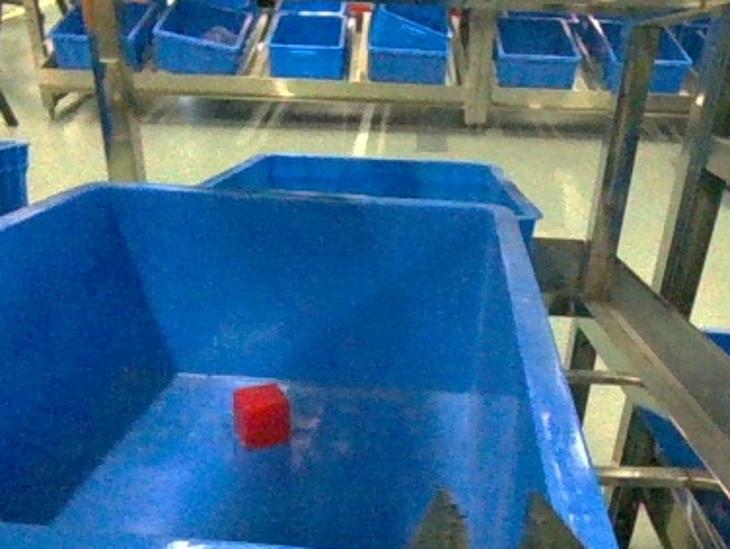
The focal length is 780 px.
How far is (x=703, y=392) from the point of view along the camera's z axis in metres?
0.731

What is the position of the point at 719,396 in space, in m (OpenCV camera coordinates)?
(0.330, 0.113, 0.698)

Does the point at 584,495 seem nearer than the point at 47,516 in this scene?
Yes

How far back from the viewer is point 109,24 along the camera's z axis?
99.7 centimetres

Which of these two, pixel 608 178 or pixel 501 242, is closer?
pixel 501 242

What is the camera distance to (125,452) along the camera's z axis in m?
0.585

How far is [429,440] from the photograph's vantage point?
608 mm

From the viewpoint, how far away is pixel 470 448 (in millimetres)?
591

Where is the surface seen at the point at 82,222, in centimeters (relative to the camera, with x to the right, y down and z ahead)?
(-22.2, -4.0, 64.0)

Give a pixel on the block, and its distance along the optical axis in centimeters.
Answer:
(261, 413), 58.2 centimeters

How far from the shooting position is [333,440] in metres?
0.608

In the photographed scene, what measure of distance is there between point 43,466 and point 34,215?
178 millimetres

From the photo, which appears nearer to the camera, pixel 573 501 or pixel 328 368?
pixel 573 501

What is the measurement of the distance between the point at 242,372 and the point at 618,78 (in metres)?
0.606

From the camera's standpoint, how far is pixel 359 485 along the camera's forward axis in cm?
55.1

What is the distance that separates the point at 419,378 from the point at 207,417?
0.184 metres

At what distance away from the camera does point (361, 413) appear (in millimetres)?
649

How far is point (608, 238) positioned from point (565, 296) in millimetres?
98
